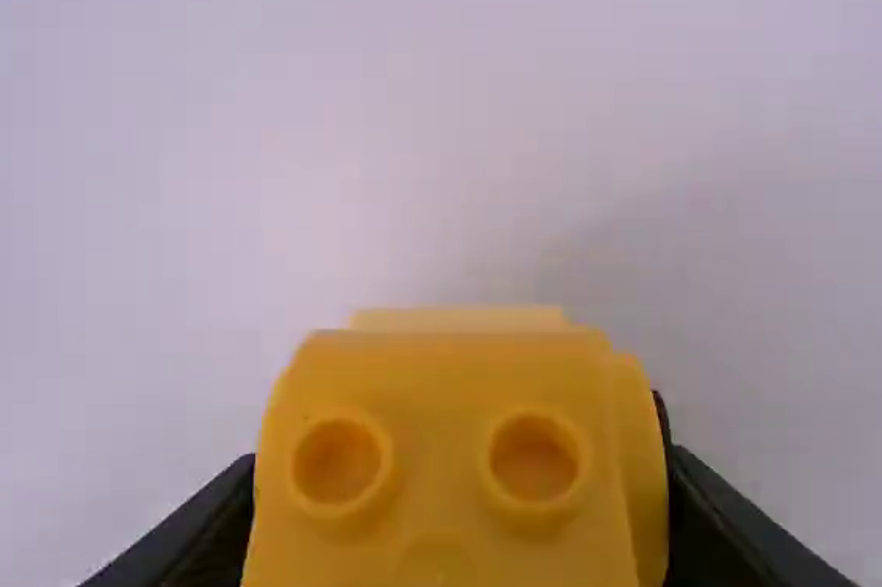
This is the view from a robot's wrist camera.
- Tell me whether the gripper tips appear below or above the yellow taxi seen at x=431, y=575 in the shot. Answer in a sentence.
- In the shot, the gripper tips are above the yellow taxi seen at x=431, y=575.
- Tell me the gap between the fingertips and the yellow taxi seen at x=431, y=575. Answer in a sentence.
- From the end effector fingertips to the yellow taxi seen at x=431, y=575 it is 1.4 in.
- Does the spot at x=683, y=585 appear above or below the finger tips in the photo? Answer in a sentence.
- In the photo, the spot at x=683, y=585 is below the finger tips.
